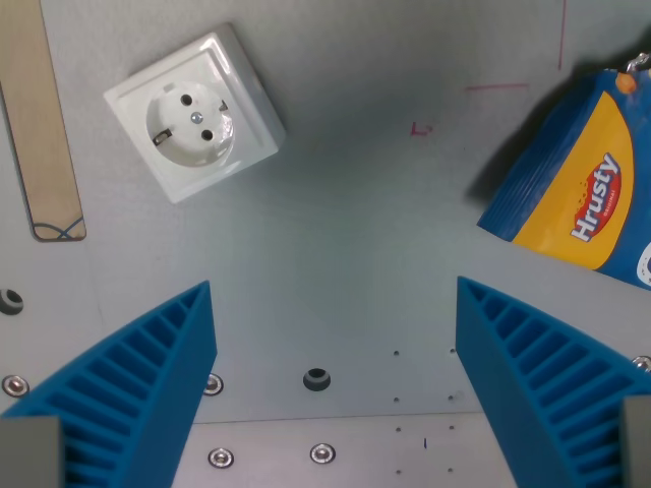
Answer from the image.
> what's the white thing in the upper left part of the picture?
a power socket
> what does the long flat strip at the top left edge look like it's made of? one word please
wood
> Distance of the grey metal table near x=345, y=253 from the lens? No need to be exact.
~0.38 m
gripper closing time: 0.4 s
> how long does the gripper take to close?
the gripper takes 0.4 s to close.
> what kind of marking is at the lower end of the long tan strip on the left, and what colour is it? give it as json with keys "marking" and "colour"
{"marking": "curved crossing lines", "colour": "blue"}
